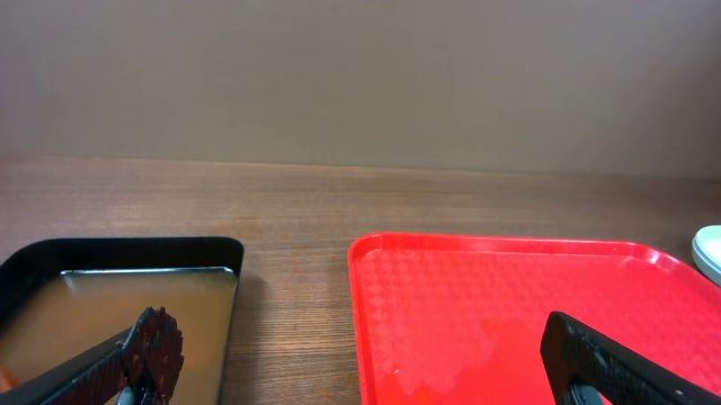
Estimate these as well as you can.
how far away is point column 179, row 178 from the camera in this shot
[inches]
Point column 179, row 178 sits about 20.7 inches away.
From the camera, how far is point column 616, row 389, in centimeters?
6.7 centimeters, roughly.
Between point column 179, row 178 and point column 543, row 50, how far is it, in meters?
Around 0.585 meters.
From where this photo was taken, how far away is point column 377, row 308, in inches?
Estimated at 13.3 inches.
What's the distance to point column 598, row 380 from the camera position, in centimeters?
7.2 centimeters, roughly.
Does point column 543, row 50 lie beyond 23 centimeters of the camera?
yep
